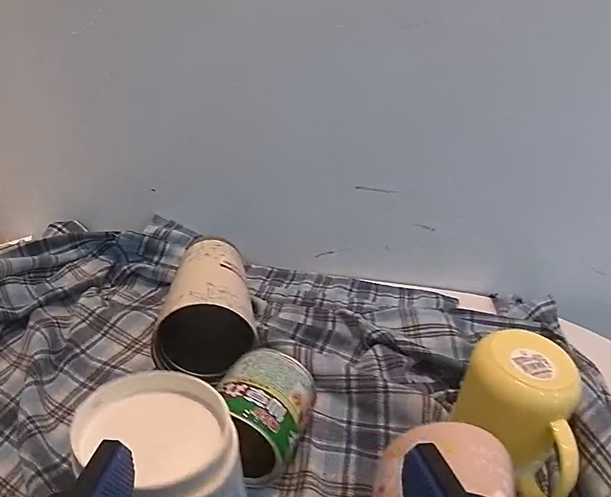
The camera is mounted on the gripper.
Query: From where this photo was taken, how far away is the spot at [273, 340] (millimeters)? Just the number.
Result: 414
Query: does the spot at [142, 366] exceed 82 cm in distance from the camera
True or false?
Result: False
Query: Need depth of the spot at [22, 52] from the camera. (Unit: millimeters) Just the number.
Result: 480
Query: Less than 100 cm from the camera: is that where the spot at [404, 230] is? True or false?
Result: True
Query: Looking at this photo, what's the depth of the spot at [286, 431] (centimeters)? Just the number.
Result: 26.8
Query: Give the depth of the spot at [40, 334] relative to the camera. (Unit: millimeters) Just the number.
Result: 378
